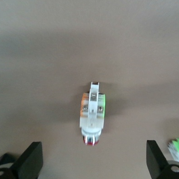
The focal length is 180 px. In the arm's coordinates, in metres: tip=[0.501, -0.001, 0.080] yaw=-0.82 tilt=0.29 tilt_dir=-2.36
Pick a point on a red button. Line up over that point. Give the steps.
Red button: pixel (90, 143)
Going straight down, the gripper lands at: (97, 112)
Gap right in the image: about -0.011 m
Gap up in the image: about -0.047 m
Image right, in the arm's axes = (cos(yaw), sin(yaw)) = (cos(-0.82), sin(-0.82)) = (0.682, -0.731)
Image up, in the arm's axes = (-sin(yaw), cos(yaw)) = (0.731, 0.682)
Move = gap right * image right + gap up * image up = -0.011 * (0.682, -0.731) + (-0.047) * (0.731, 0.682) = (-0.042, -0.024) m
New position = tip + move = (0.501, -0.001) + (-0.042, -0.024) = (0.459, -0.025) m
Length of the move = sqrt((-0.042)^2 + (-0.024)^2) = 0.048 m
Lined up to begin with (within 0.02 m)? 0.048 >= 0.02, so no
